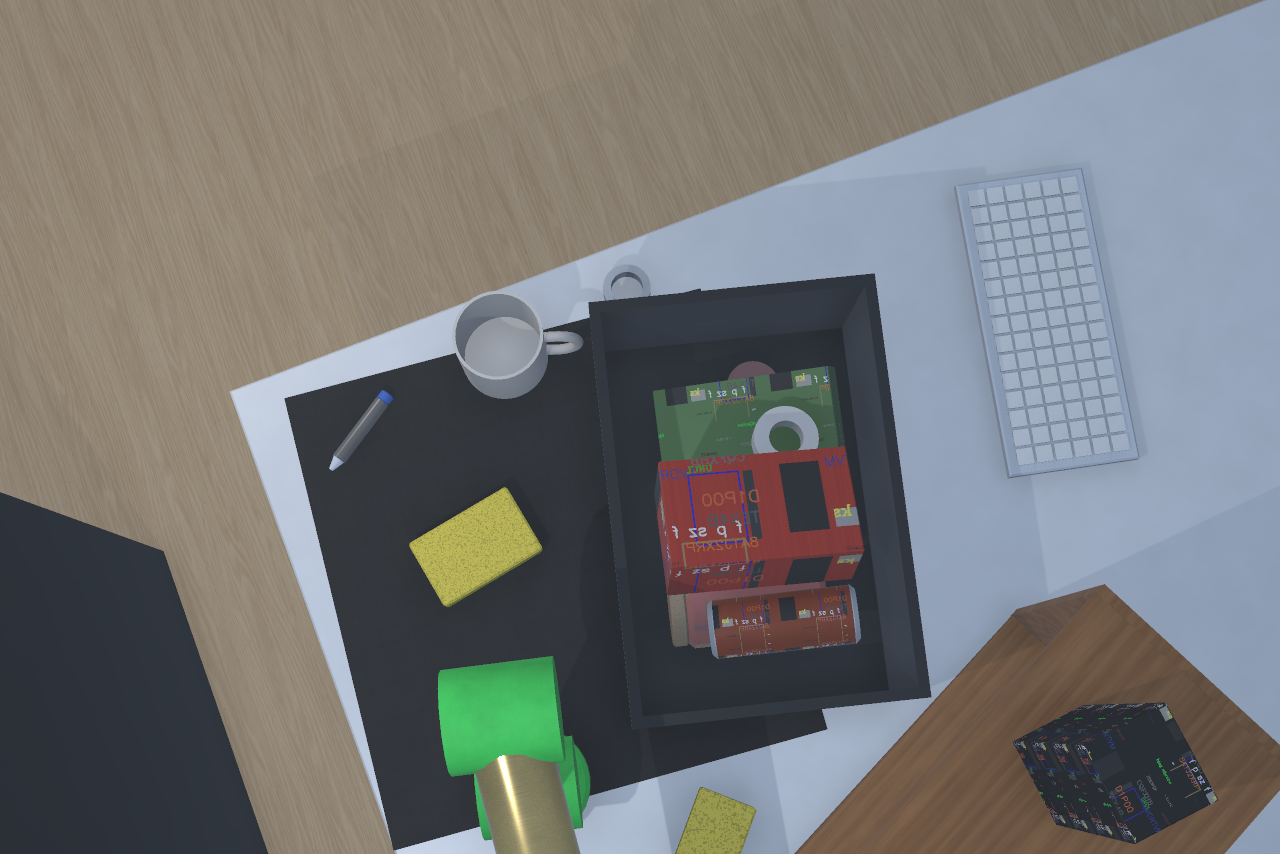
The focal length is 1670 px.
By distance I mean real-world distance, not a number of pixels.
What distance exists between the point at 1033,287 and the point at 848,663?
0.417 metres

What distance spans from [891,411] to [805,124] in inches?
41.67

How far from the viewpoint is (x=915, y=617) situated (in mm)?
1456

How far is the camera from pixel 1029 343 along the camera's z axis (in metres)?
1.656

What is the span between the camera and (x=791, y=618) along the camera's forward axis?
1486mm

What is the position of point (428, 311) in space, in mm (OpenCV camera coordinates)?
(-304, -166, 2401)

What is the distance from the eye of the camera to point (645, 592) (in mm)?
1624

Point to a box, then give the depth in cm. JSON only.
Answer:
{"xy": [739, 410], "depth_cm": 158.6}

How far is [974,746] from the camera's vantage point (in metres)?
1.305

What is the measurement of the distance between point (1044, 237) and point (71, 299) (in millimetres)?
1421

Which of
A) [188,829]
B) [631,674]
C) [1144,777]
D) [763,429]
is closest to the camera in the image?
[1144,777]

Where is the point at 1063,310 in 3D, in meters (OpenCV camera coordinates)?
(0.421, -0.116, 1.662)

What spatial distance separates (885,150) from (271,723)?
118.4 centimetres

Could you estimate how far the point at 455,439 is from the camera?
1.652m

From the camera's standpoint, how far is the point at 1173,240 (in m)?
1.693

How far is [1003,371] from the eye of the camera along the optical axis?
165.4 cm

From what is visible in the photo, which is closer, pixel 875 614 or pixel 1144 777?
pixel 1144 777
